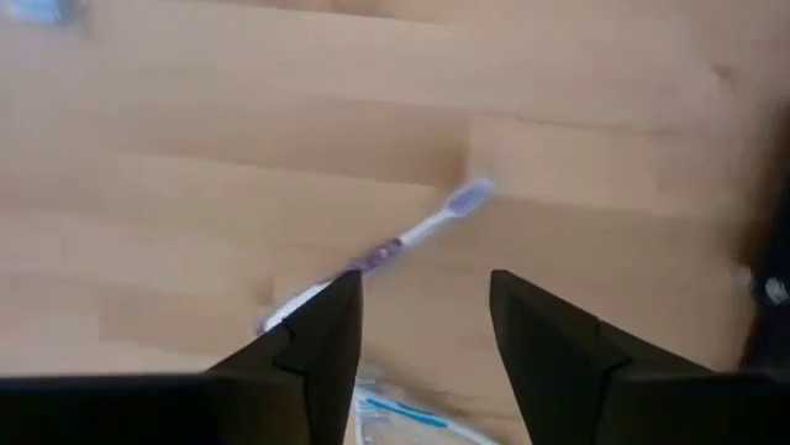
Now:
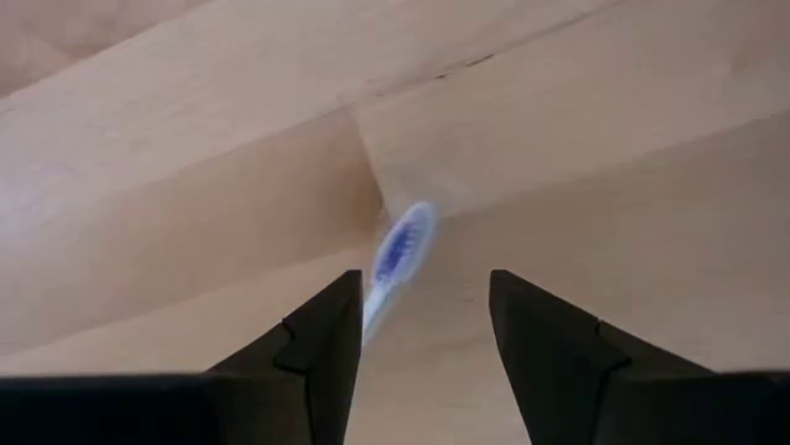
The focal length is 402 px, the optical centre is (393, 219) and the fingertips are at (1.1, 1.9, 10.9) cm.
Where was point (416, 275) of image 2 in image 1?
[468, 217]
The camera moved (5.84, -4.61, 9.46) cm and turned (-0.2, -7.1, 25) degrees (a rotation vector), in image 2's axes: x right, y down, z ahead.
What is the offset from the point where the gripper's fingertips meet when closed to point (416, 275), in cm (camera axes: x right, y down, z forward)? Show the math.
Match in image 1: (468, 217)
Lens distortion: small
With the camera's turn undone = (468, 217) rotated by (0.2, 7.1, -25) degrees = (511, 172)
Disparity in y = 172 - 275 = -103 px
Pixels from centre = 172 - 219 = -47 px
Depth = (focal length * move down - pixels from centre * move ahead) / disparity = (402 * (-4.61) - (-47) * 9.46) / (-103) = (-1853.22 - (-444.62)) / (-103) = -1408.6 / (-103) = 13.7 cm
Right of the camera = (x - centre x) * depth / focal length = (416 - 393) * 13.7 / 402 = 0.8 cm
Down from the camera = (y - centre y) * depth / focal length = (275 - 219) * 13.7 / 402 = 1.9 cm
Offset = (right, down, depth) - fingertips = (0.8, 1.9, 13.7) - (1.1, 1.9, 10.9) = (-0.3, 0.0, 2.8) cm
Between the fingers? no
